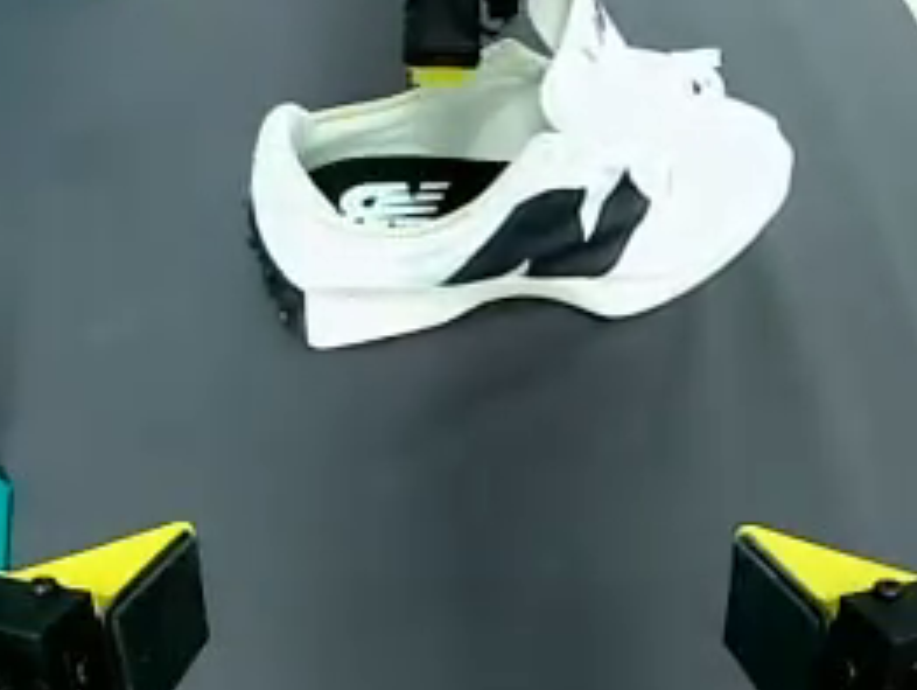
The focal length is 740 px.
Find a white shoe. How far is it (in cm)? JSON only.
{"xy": [596, 180], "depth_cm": 32.9}
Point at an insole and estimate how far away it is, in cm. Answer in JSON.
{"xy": [386, 190], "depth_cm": 35.7}
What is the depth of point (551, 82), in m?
0.29
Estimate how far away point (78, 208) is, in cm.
39.1
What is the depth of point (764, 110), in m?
0.47
